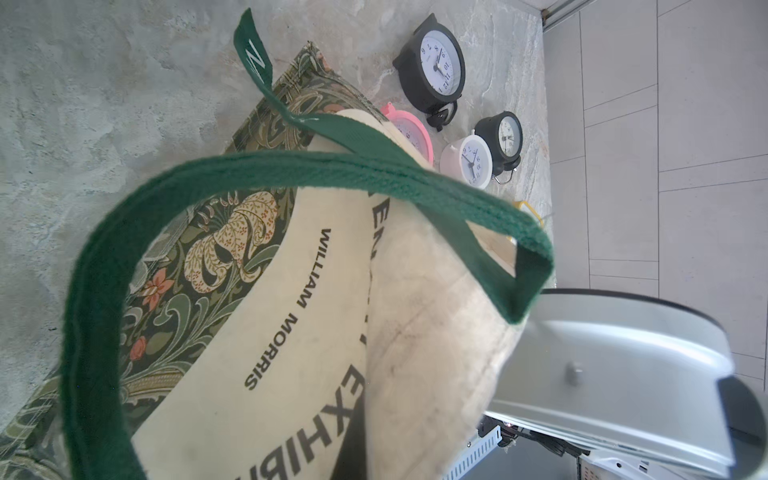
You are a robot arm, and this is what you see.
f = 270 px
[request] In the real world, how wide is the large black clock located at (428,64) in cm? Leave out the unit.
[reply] 11.8
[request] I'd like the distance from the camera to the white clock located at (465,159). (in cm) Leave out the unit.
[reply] 45.9
